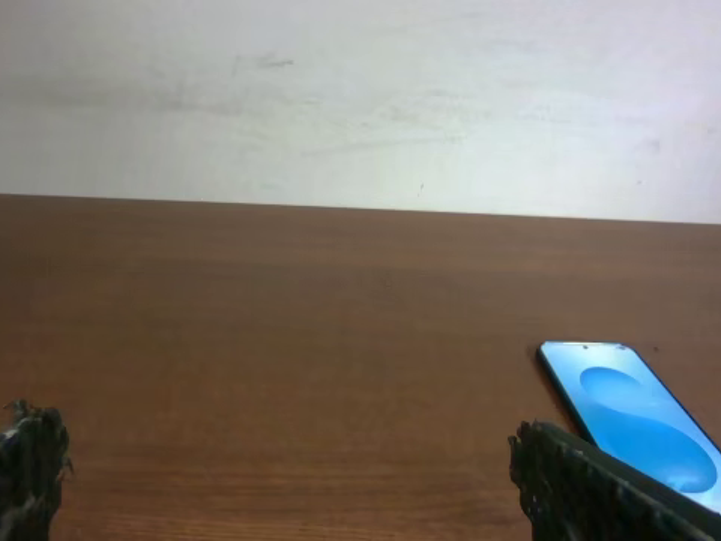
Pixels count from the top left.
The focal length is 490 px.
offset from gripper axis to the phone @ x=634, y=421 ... 0.221 m to the right, then 0.156 m down
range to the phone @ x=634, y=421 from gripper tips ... 0.321 m
